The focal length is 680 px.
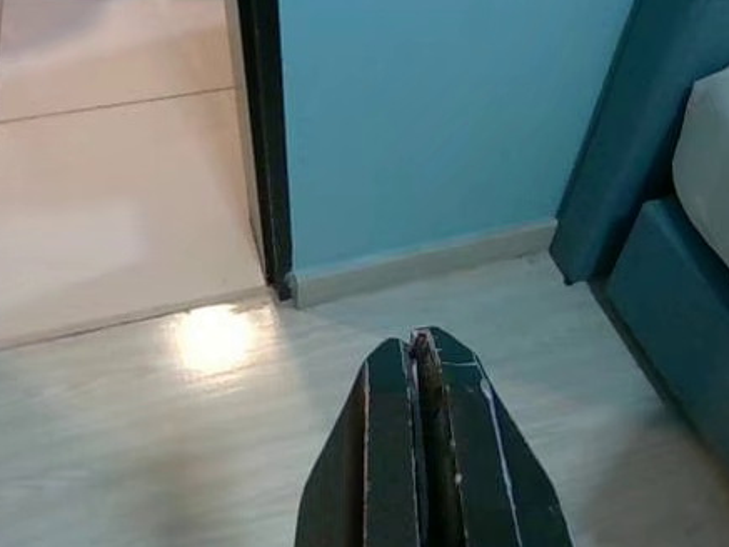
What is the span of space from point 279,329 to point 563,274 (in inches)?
17.13

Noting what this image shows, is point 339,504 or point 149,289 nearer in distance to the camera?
point 339,504

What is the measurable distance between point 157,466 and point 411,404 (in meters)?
0.842

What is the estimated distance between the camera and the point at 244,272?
1.036 m

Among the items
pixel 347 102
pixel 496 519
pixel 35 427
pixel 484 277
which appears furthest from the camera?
pixel 484 277

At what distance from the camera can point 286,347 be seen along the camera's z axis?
95.9cm

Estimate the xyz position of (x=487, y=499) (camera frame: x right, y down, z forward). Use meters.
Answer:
(0.013, 0.024, 0.073)

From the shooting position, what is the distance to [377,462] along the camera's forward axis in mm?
78

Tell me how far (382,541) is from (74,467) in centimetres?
88.9

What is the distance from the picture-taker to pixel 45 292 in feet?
3.282

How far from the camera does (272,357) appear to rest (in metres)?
0.949

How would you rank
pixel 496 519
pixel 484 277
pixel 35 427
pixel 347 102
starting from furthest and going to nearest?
pixel 484 277 → pixel 35 427 → pixel 347 102 → pixel 496 519

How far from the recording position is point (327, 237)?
0.912 m

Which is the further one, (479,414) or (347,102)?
(347,102)

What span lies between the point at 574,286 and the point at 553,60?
382 mm

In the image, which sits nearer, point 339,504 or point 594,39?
point 339,504

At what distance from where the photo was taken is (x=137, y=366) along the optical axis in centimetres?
93.4

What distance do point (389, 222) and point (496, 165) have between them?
0.160 m

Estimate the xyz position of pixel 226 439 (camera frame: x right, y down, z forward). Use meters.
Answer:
(-0.176, 0.209, 0.878)

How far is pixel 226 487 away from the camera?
845 millimetres

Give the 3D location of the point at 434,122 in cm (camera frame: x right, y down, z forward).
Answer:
(8.2, -17.9, 80.3)

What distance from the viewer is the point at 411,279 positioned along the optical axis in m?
1.025

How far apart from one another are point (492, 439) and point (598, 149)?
0.862 m
